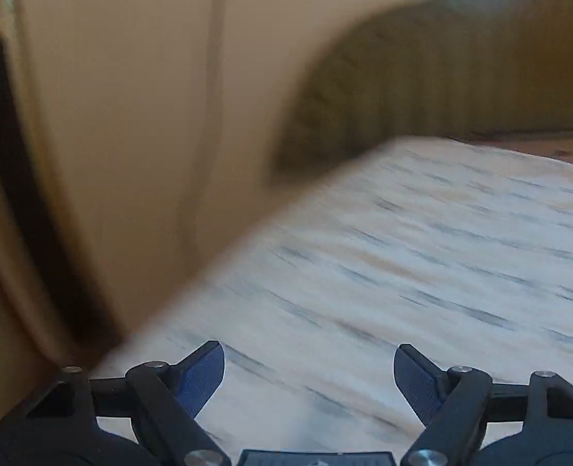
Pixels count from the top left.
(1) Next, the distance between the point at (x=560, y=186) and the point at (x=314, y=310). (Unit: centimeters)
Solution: 42.3 cm
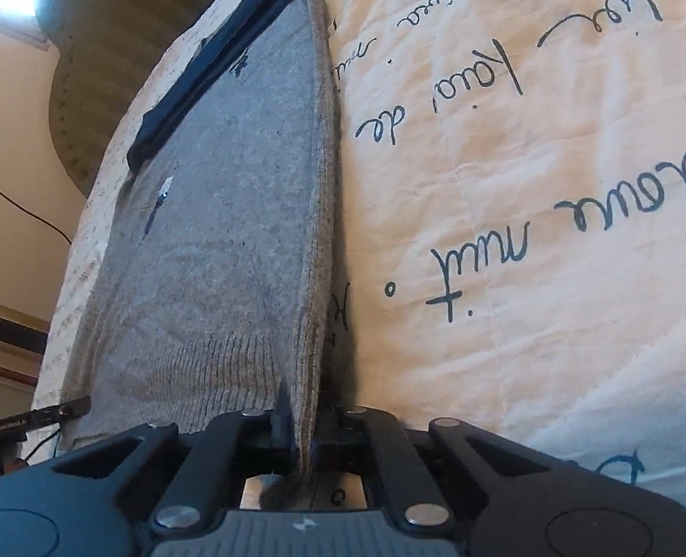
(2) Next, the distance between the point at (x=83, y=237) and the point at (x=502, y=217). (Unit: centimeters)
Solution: 87.9 cm
